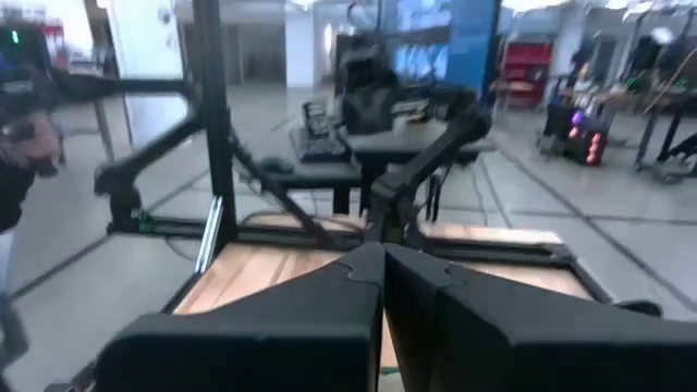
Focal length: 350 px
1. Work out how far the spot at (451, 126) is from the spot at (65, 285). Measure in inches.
93.1 in.
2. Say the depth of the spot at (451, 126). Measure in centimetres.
75.8 cm.
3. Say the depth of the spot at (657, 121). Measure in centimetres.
433.9 cm.
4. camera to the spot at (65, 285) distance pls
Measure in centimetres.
205.3 cm.
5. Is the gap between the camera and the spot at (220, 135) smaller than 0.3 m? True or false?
False.
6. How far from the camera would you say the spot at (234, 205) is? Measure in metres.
0.754 m.
